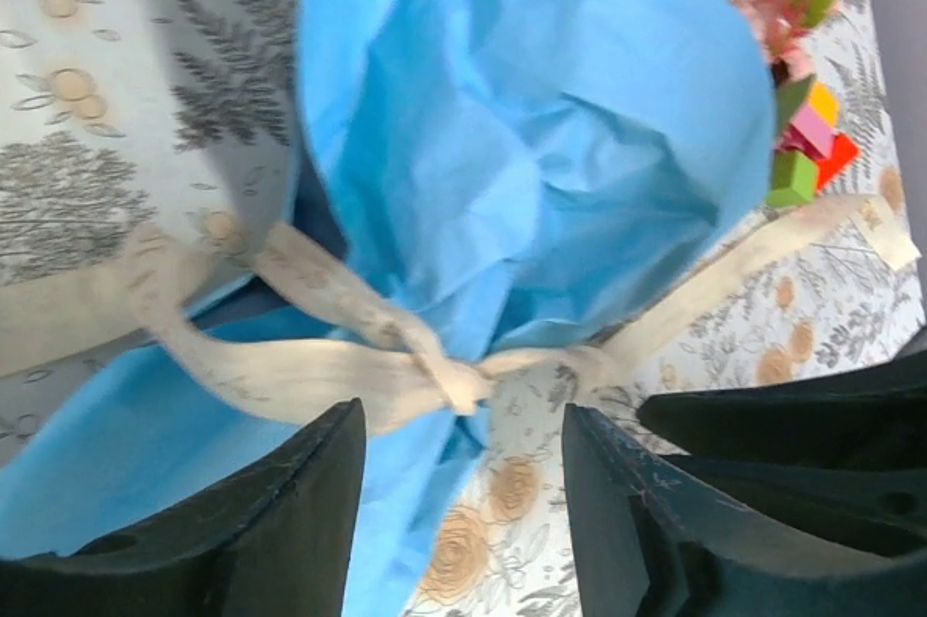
Could you tell me how far to the left or right the blue paper near x=538, y=103 is from the fingers?
a: left: 2.1 cm
b: right: 2.1 cm
b
